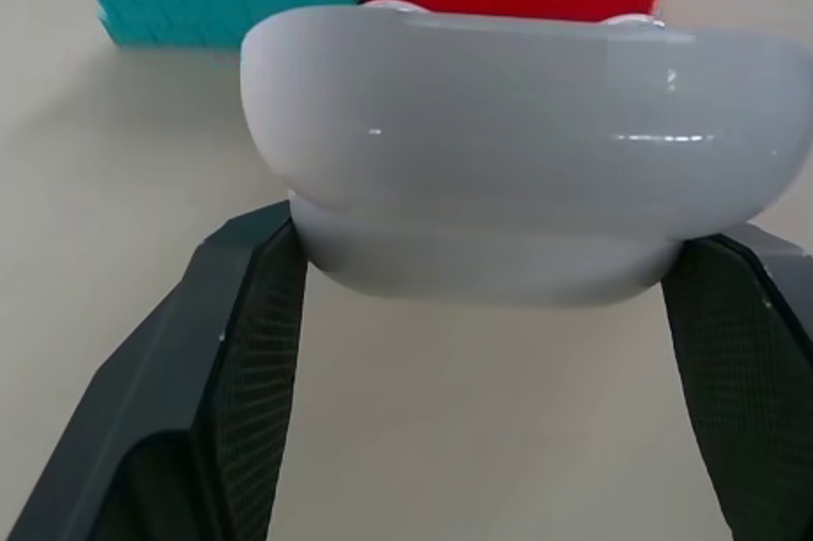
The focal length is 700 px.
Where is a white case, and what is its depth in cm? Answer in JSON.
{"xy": [527, 168], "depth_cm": 7.2}
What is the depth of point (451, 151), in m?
0.072
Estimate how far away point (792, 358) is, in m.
0.067
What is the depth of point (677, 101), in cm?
7.1
